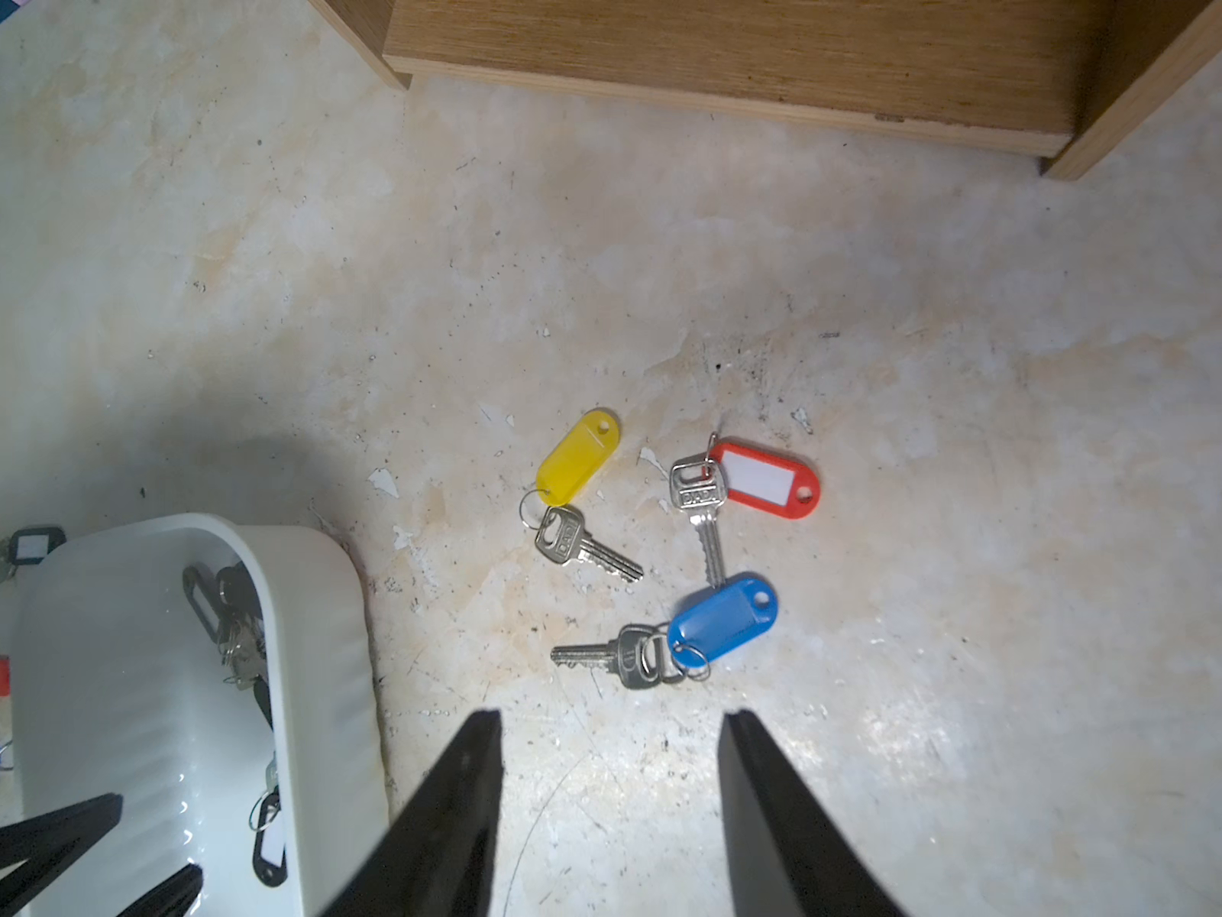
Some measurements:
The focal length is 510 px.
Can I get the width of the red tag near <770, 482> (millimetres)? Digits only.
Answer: 23
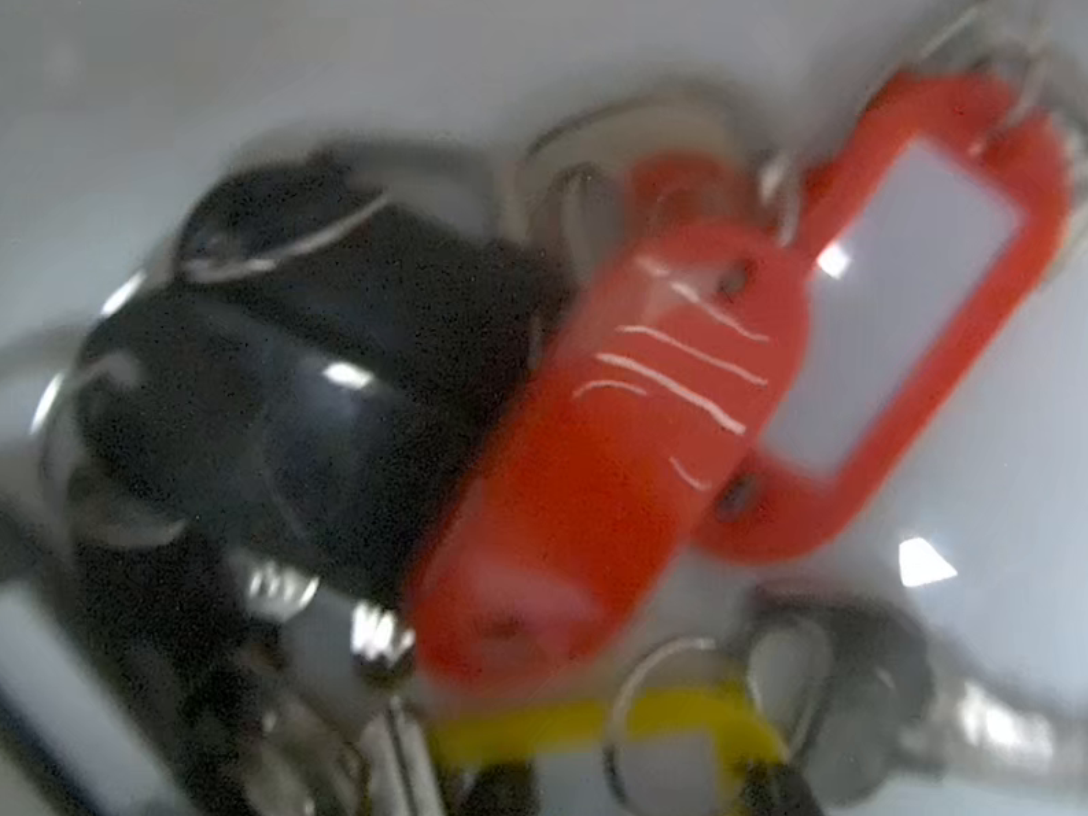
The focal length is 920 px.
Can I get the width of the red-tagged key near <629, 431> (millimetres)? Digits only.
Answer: 19
